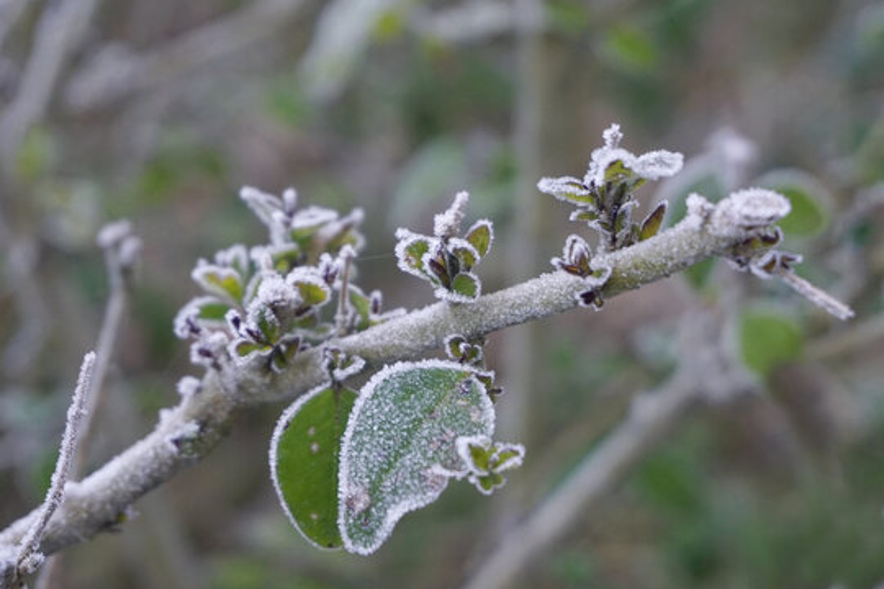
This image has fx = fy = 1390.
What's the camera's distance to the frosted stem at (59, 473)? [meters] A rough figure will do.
0.18
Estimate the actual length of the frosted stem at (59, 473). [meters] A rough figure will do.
0.03
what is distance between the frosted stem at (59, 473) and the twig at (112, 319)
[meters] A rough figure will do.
0.07
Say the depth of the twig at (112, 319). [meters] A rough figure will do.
0.25
